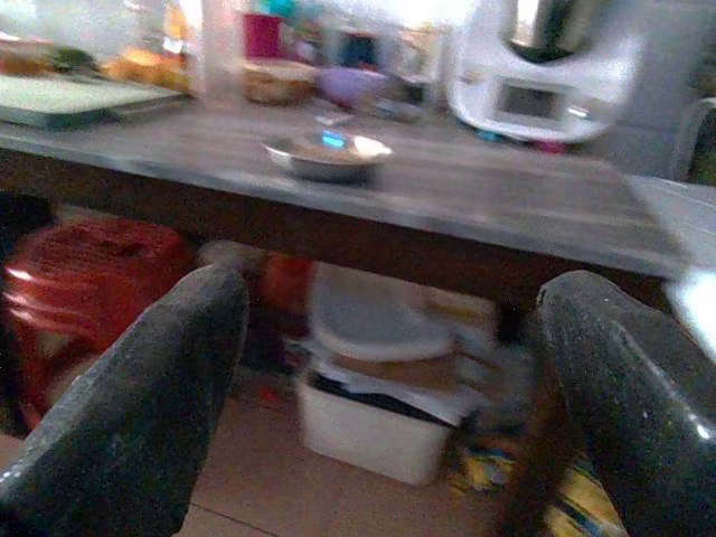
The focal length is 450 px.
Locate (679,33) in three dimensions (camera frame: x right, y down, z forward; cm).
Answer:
(61.9, -43.6, 85.2)

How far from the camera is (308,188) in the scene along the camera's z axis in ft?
1.621

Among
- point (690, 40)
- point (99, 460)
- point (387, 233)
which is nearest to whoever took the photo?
point (99, 460)

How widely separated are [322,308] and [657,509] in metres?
0.950

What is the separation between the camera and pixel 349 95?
0.916 m

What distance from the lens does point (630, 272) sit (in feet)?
1.320

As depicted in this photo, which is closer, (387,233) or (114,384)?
(114,384)

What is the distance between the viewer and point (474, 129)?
0.847m

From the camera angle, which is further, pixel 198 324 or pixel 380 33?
pixel 380 33

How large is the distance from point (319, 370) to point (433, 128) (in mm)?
531

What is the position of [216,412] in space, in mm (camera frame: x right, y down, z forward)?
(-25, 28, 83)

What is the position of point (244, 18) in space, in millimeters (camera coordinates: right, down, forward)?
(-229, -506, 932)

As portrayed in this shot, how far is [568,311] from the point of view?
0.282 ft

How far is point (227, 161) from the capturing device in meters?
0.558

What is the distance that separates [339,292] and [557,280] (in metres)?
0.969

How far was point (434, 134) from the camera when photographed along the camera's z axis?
795 millimetres

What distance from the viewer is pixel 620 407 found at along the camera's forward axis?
2.77 inches

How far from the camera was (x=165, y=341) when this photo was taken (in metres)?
0.067

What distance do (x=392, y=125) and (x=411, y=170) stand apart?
0.285 metres

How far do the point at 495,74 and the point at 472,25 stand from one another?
3.75 inches

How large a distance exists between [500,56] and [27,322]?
100.6 centimetres

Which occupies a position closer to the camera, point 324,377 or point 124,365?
point 124,365

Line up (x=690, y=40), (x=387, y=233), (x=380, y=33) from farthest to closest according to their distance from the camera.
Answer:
(x=380, y=33), (x=690, y=40), (x=387, y=233)
